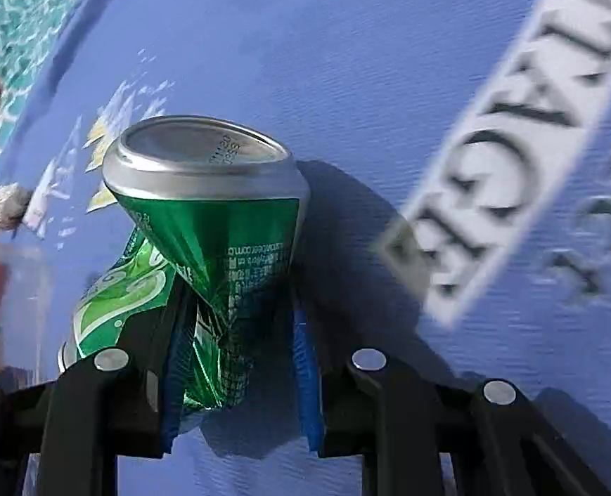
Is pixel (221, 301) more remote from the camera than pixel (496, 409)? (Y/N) Y.
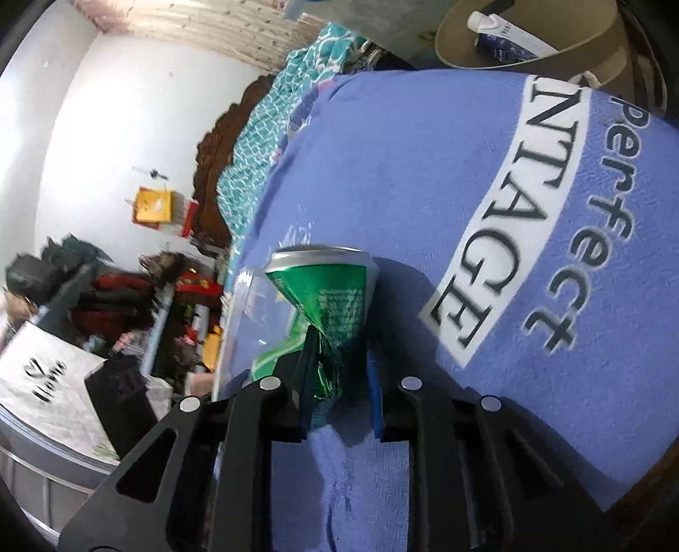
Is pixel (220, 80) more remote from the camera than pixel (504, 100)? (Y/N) Y.
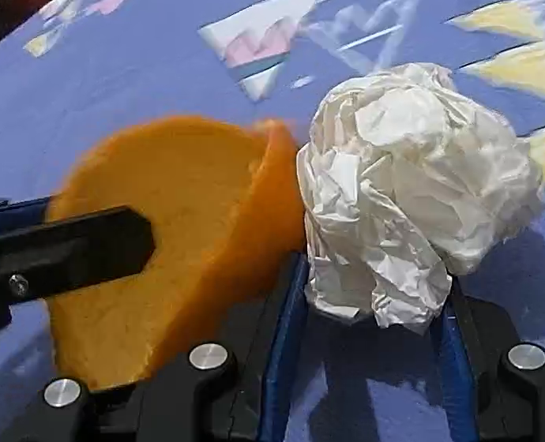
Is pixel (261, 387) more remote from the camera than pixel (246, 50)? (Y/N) N.
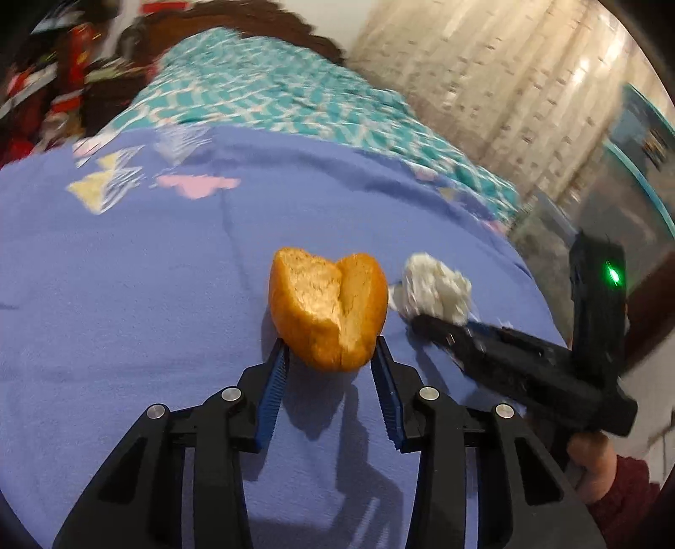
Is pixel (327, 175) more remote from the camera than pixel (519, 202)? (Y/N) N.
